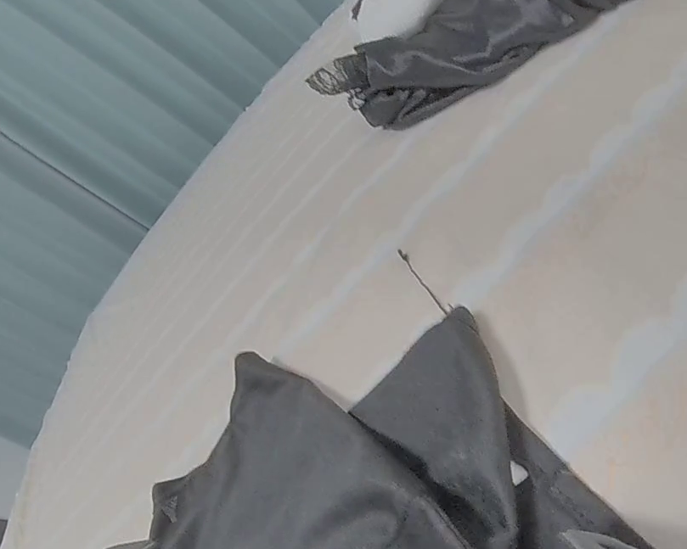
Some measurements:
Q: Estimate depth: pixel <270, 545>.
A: about 16.7cm
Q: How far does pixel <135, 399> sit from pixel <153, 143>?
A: about 132.3cm
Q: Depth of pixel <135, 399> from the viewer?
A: about 46.8cm
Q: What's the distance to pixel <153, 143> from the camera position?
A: about 153.7cm
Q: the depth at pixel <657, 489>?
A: about 9.1cm
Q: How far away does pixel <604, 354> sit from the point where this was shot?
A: about 12.6cm
